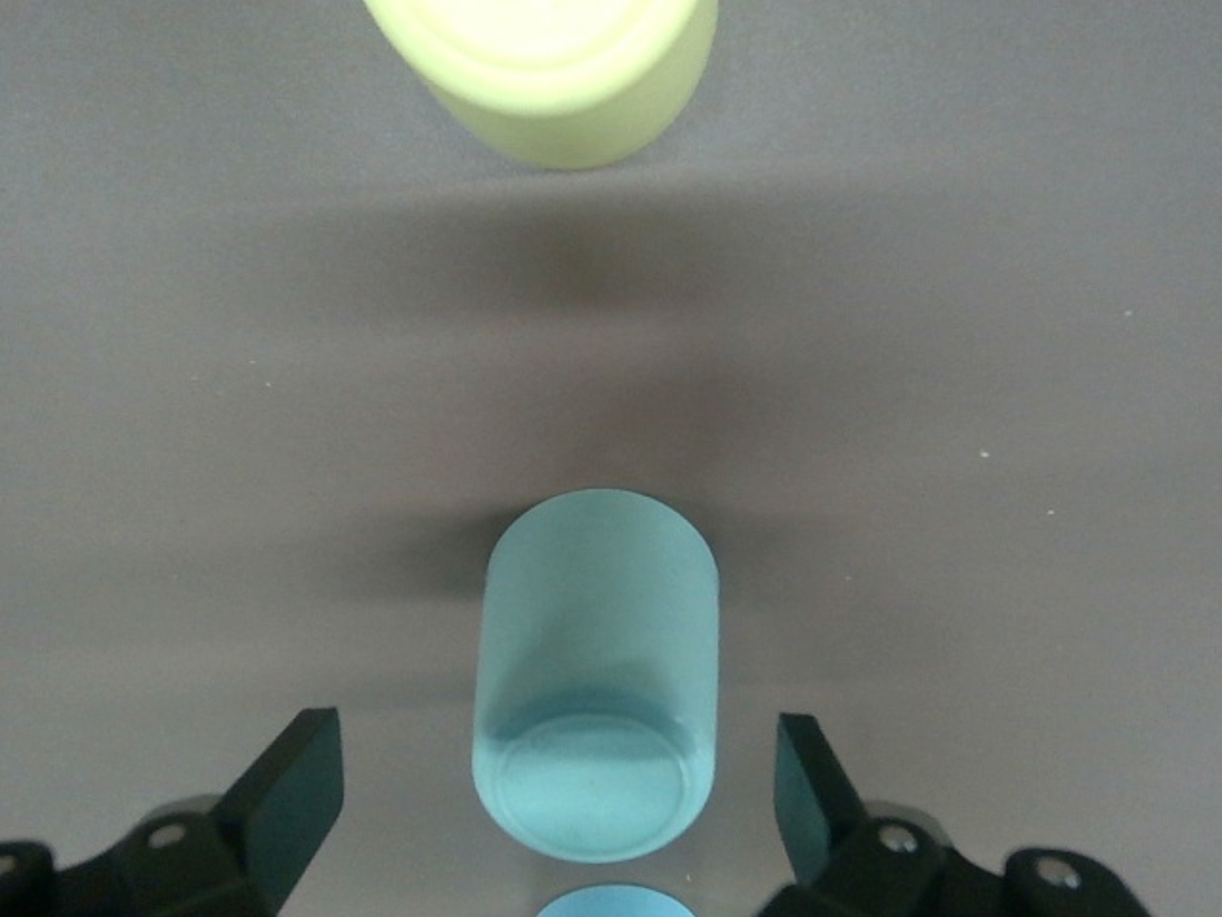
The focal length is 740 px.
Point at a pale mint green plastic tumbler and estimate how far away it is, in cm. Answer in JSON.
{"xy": [596, 682], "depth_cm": 16.3}
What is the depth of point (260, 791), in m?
0.118
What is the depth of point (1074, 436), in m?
0.225
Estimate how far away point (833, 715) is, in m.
0.265
